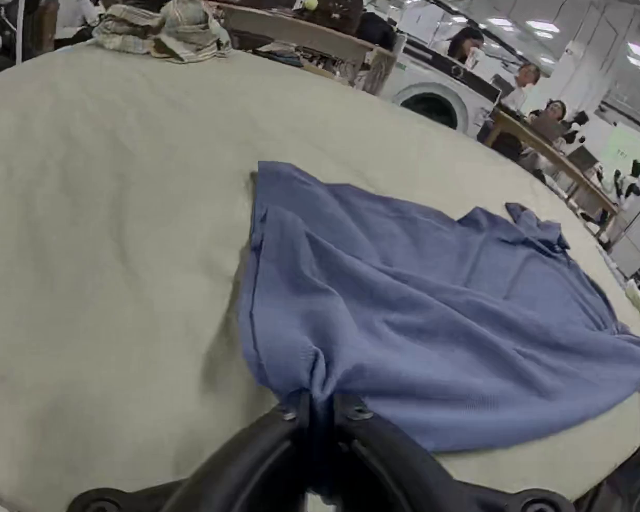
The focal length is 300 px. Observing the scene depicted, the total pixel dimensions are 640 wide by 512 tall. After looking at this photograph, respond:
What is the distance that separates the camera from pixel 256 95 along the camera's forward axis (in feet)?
1.292

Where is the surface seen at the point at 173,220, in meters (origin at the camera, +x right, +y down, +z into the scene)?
(-0.104, -0.026, 0.194)

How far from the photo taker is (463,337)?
18.6 centimetres

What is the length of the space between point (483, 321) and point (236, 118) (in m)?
0.336

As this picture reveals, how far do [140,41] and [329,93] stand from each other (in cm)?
47.3

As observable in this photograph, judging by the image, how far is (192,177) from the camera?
22.8 cm

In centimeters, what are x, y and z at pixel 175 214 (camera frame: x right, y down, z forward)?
(-10.5, -3.1, 19.9)

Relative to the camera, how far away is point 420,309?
0.619ft

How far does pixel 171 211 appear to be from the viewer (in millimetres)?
198

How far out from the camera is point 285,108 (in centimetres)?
38.9

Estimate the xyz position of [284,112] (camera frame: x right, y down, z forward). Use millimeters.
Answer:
(-49, -197, 377)

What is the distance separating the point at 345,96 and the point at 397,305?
0.493 meters

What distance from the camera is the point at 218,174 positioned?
0.242 meters

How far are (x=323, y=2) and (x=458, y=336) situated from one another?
1467 mm

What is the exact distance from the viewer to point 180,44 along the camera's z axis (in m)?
0.497

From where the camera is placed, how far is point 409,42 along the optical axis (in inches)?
43.96
